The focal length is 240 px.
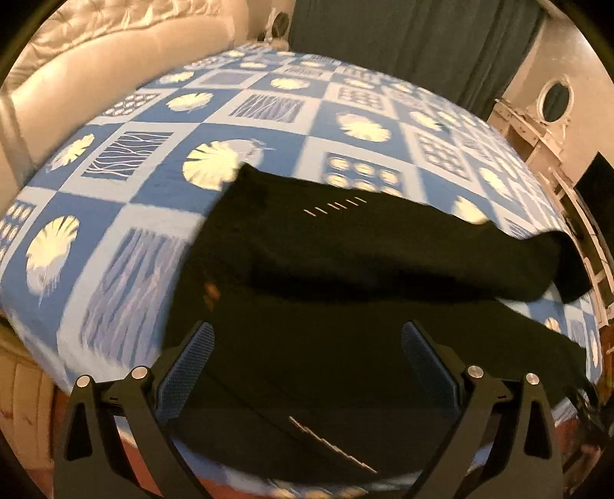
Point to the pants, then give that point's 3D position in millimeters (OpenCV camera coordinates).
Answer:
[345,307], at (36, 50, 220)

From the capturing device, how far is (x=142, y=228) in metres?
0.242

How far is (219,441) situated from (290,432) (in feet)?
0.195

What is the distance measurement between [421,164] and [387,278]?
1.132 ft

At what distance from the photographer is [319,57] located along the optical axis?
3.625ft

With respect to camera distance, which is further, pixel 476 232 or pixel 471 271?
pixel 476 232

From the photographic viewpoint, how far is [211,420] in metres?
0.143

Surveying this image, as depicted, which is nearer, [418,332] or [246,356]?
[418,332]

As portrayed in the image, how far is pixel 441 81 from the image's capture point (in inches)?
74.76

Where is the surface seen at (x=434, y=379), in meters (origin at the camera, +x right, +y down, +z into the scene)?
(0.049, 0.048, 0.071)

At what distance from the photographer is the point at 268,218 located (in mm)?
266

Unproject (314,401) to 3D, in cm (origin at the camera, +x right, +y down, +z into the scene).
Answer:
(0.6, 12.1, 16.7)

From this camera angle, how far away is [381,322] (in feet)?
0.710

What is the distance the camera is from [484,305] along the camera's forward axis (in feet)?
0.822

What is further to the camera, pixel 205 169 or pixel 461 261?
pixel 205 169

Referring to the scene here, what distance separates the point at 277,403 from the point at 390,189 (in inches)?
13.42

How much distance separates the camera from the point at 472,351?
21.1cm

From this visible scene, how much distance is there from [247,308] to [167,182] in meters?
0.237
